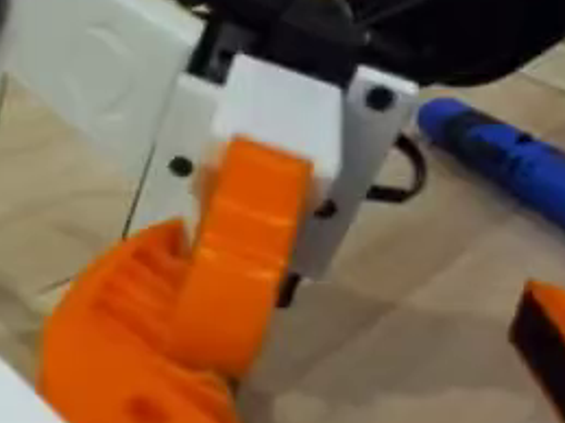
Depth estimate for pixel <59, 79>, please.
Maybe 289 millimetres.
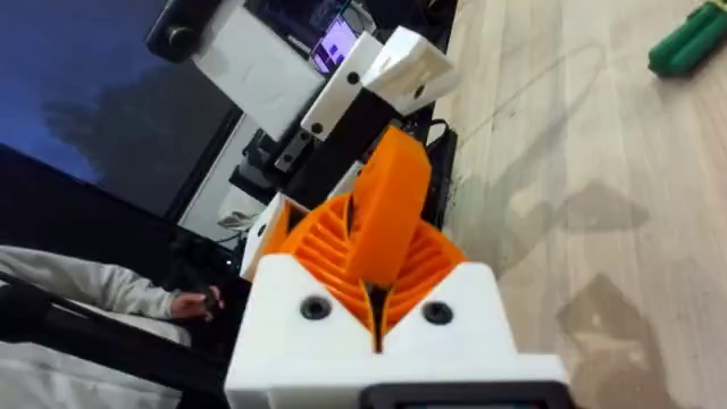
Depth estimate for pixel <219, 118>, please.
Maybe 2042 millimetres.
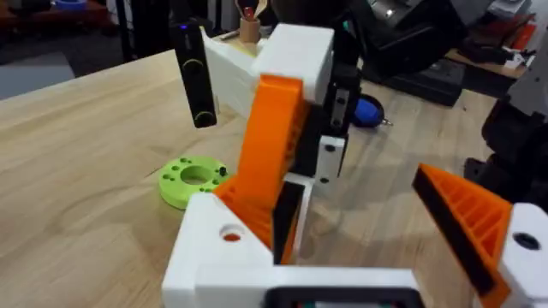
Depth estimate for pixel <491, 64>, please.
Maybe 1449 millimetres.
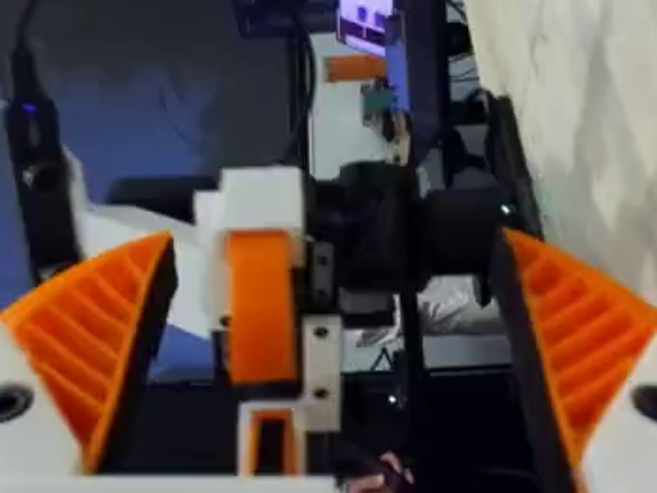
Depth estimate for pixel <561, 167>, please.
Maybe 405 millimetres.
